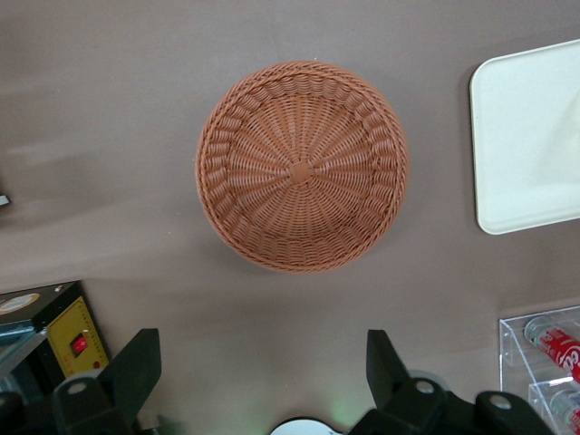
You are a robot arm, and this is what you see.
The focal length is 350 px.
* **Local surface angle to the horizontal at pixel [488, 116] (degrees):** 1 degree
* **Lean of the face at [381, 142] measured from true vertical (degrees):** 31 degrees
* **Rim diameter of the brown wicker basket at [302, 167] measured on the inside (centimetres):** 27cm
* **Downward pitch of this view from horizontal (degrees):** 74 degrees
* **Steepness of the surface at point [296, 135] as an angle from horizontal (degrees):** 2 degrees
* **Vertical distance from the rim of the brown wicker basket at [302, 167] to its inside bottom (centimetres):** 5cm
